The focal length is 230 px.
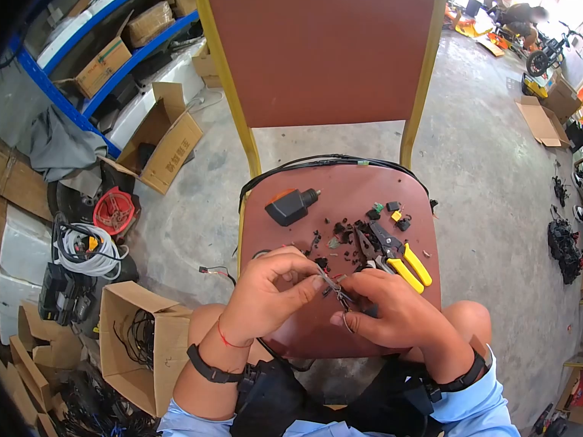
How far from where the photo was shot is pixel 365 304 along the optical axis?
28.0 cm

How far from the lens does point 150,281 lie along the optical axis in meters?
0.93

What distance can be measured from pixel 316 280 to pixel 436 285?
0.890ft

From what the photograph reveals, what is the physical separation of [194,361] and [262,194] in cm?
32.9

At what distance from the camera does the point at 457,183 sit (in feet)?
2.81

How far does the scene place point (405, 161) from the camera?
1.622 ft

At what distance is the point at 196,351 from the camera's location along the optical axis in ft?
0.83

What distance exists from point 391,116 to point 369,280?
0.39 metres

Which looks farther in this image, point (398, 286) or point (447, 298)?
point (447, 298)

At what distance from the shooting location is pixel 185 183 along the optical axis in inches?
41.48

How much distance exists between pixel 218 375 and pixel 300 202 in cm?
30.3

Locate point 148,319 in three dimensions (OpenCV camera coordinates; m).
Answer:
(-0.668, 0.451, 0.849)

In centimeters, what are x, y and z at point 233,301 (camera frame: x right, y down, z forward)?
(-6.6, 9.2, 24.3)

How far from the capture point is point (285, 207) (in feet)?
1.30

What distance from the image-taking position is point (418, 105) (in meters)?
0.38

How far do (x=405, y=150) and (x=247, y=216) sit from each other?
1.253 ft

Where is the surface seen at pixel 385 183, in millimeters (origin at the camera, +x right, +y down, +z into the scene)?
(189, -72, 445)

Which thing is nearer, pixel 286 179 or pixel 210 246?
pixel 286 179

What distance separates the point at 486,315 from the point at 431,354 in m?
0.18

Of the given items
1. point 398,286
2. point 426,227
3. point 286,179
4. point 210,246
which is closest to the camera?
point 398,286

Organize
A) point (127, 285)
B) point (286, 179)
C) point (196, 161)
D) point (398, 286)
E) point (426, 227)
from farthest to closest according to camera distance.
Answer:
point (196, 161), point (127, 285), point (286, 179), point (426, 227), point (398, 286)

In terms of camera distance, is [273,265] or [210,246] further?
[210,246]

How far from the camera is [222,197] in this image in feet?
3.28
